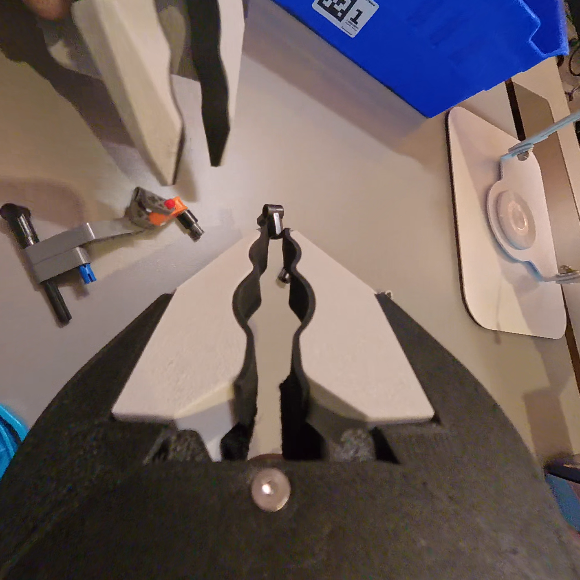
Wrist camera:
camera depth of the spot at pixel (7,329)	13.2 centimeters.
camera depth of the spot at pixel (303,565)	4.6 centimeters.
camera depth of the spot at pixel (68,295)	14.5 centimeters.
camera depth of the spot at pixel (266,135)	21.2 centimeters.
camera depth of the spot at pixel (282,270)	20.4 centimeters.
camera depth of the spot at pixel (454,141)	31.9 centimeters.
